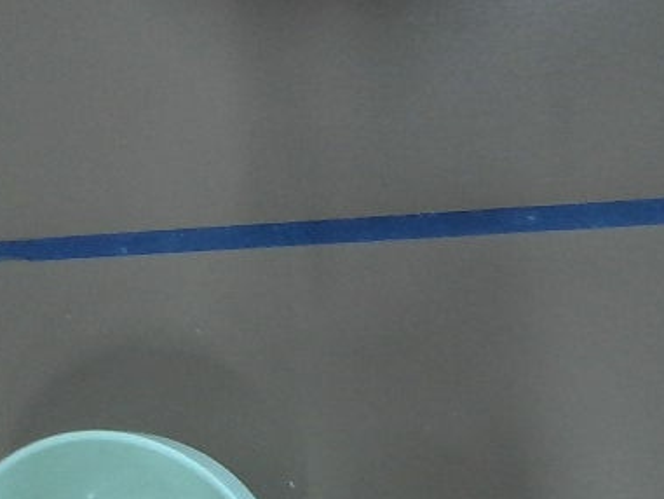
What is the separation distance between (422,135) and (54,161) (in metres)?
0.16

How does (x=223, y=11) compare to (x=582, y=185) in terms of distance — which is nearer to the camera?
(x=582, y=185)

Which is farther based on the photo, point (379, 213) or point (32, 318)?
point (32, 318)

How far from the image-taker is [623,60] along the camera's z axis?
303 mm

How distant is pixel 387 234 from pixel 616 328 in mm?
96

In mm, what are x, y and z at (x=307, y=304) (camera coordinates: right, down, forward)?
(-10, 22, 329)

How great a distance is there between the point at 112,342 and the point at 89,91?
0.354ft

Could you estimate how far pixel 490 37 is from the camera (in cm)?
31.5

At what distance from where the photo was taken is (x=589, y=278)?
305mm

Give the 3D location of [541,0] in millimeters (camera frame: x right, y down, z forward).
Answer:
(81, -97, 311)

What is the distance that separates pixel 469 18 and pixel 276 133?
9.0 centimetres

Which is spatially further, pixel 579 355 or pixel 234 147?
pixel 234 147

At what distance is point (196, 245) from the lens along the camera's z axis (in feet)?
1.12

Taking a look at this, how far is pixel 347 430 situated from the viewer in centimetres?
32.4

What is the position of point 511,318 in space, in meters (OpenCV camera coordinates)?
(0.070, 0.027, 0.311)

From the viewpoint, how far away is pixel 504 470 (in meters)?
0.31

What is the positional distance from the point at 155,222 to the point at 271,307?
0.06m

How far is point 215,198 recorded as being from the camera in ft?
1.11

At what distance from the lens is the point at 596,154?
1.000 feet

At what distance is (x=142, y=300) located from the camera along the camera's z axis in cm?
34.5

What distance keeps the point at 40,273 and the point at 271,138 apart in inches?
4.60
